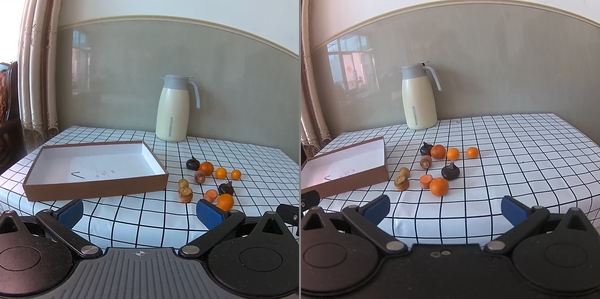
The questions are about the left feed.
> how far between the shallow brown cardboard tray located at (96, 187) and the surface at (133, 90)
Straight line: 54.5 cm.
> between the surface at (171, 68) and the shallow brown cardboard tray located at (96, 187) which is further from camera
I'd go with the surface at (171, 68).
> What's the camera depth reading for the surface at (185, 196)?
Its depth is about 36.0 cm.
